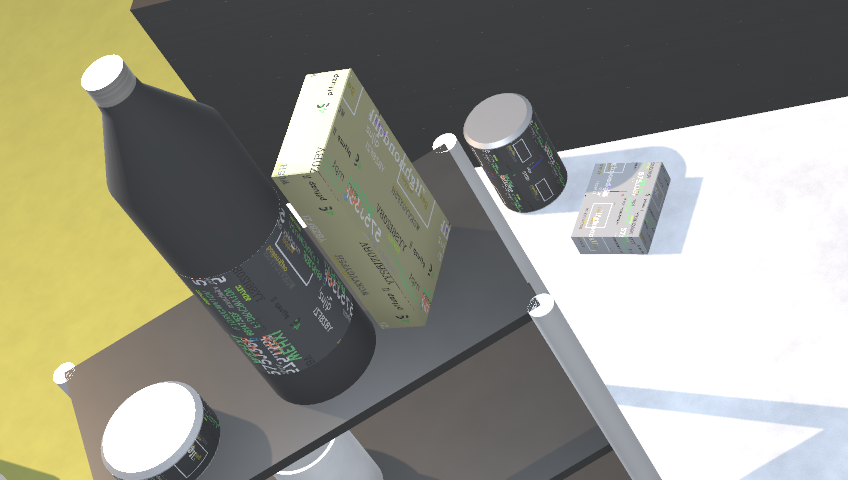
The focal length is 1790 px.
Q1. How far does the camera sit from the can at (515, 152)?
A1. approximately 5.8 ft

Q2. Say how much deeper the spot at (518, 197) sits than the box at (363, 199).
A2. approximately 1.9 ft

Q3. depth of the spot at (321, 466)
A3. approximately 4.5 ft

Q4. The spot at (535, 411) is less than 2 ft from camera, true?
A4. nope

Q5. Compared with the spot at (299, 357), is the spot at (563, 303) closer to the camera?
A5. nope

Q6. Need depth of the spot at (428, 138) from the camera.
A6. approximately 6.6 ft

